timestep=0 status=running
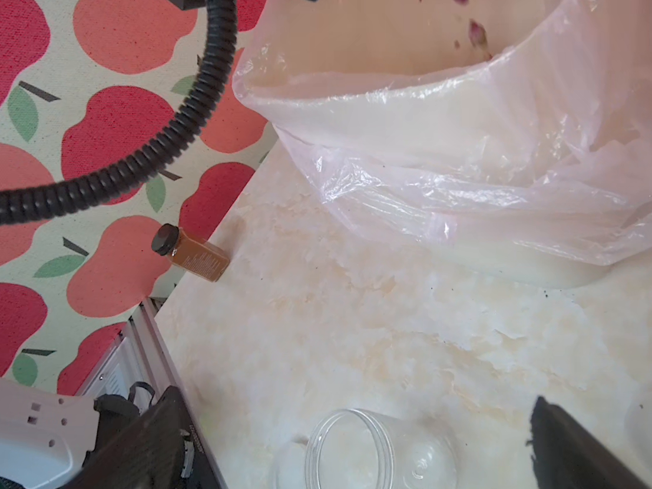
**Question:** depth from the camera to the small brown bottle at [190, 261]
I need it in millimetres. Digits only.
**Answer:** 606

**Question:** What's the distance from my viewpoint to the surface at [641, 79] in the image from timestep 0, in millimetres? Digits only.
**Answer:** 150

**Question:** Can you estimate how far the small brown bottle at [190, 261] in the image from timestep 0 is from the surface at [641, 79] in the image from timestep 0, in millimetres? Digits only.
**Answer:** 569

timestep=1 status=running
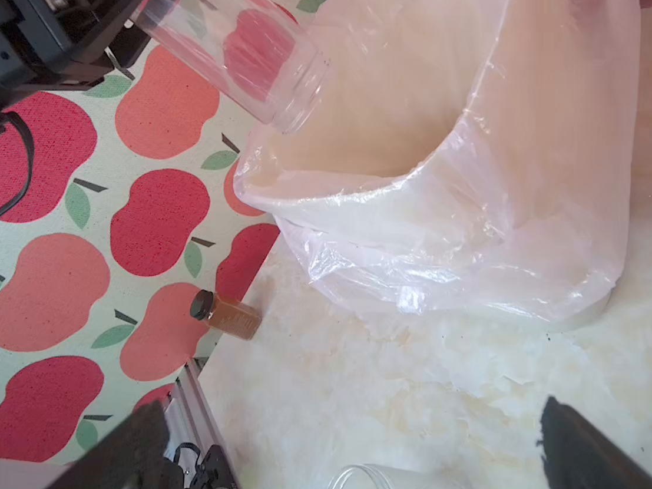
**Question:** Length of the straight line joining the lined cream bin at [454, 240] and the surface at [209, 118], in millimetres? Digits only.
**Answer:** 614

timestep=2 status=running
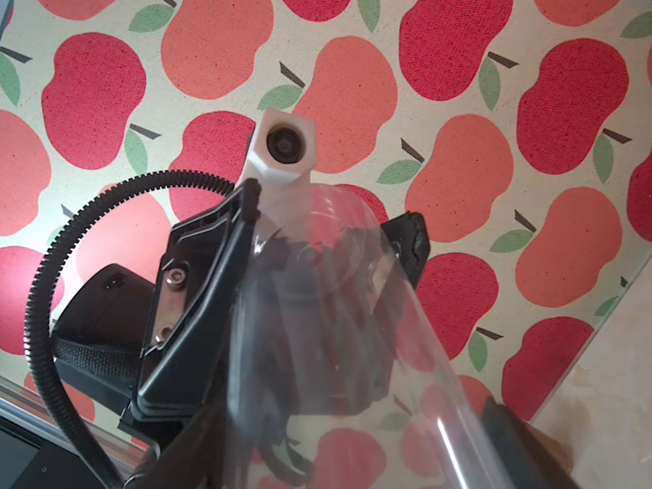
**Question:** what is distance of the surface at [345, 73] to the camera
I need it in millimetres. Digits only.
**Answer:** 542

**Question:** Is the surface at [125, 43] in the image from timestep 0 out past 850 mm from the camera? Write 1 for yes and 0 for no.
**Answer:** 0

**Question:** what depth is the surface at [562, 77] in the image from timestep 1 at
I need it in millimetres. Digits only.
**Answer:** 182

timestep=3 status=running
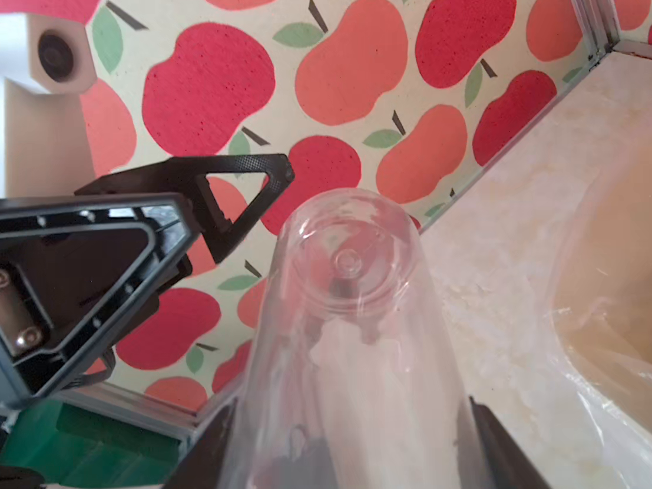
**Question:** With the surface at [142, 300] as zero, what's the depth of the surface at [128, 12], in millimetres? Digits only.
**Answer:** 323

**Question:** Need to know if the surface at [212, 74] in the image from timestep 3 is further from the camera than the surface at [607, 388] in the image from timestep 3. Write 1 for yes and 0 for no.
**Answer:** 1

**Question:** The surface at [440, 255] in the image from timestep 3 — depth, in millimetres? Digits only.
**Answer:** 627

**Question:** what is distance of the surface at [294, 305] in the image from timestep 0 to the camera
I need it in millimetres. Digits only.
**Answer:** 522

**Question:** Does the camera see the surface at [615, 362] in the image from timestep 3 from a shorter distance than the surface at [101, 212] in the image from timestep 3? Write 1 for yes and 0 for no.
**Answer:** 0

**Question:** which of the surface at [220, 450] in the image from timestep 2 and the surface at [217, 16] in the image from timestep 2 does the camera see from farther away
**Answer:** surface at [217, 16] in the image from timestep 2

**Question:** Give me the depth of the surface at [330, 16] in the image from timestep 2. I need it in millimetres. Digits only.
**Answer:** 522

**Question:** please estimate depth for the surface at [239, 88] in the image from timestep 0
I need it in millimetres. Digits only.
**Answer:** 243

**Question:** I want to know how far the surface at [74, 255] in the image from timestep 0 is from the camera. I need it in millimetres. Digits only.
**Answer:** 665

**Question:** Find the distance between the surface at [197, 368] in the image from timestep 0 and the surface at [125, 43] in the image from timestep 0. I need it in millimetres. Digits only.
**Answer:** 451

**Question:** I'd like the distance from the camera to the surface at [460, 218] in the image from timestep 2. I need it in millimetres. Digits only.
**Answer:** 589

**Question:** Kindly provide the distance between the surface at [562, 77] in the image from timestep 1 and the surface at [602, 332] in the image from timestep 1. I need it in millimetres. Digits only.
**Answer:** 233

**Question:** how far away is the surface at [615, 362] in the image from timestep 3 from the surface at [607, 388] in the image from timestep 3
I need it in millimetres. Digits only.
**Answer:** 16

